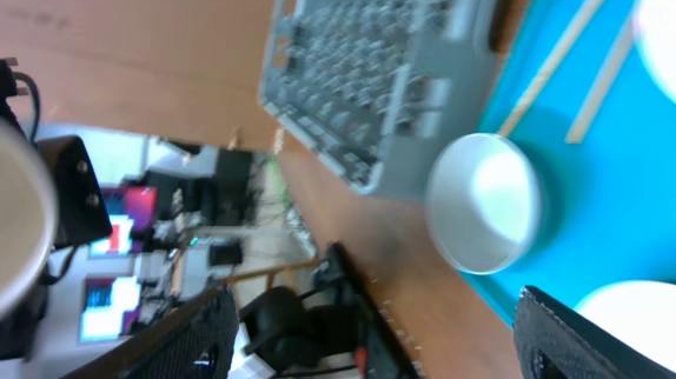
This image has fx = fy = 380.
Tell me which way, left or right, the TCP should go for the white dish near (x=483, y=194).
right
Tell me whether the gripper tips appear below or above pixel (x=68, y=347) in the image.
above
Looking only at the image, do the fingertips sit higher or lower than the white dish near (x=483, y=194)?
lower
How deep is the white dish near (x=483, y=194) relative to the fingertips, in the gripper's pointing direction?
26.0 centimetres
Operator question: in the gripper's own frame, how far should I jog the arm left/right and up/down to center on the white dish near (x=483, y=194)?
right 10.7 centimetres; down 11.2 centimetres
